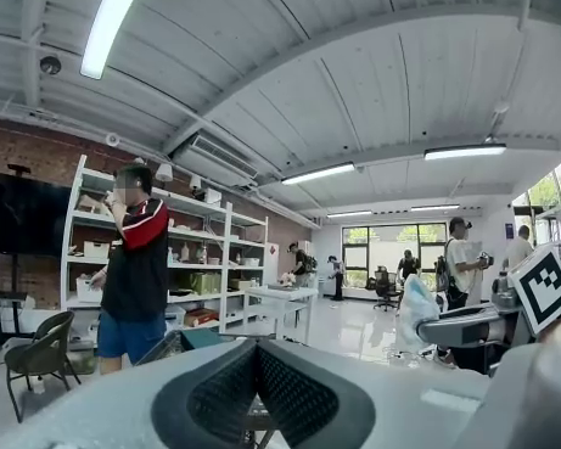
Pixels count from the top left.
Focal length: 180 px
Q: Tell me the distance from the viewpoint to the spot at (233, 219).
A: The spot at (233, 219) sits about 122.6 in away.
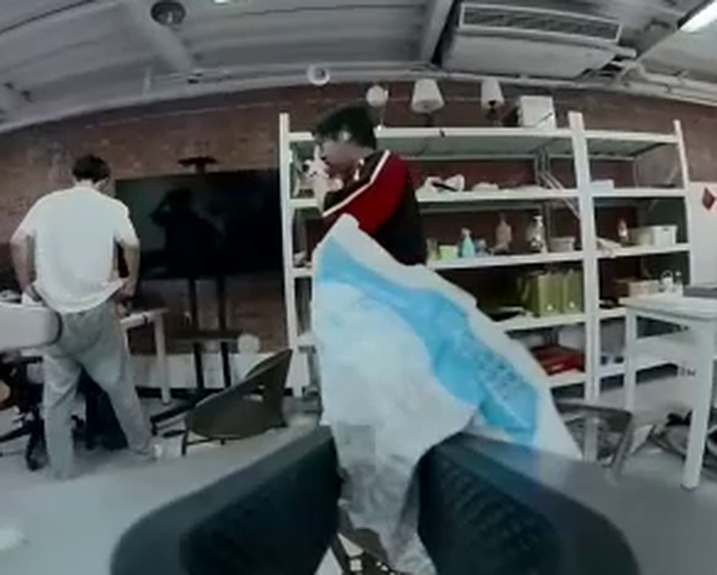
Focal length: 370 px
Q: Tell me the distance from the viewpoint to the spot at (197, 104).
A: The spot at (197, 104) sits about 107.1 in away.
